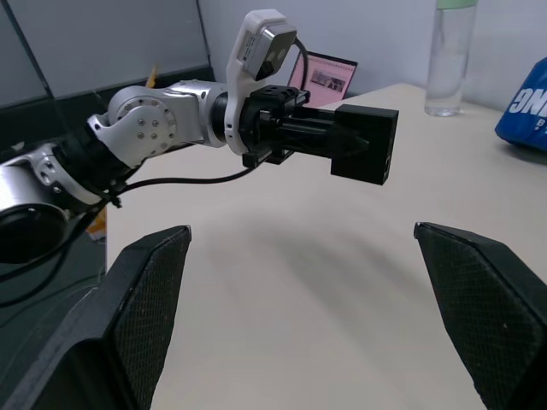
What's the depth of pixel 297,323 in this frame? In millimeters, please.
313

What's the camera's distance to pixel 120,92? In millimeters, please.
285

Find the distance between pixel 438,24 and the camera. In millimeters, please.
587

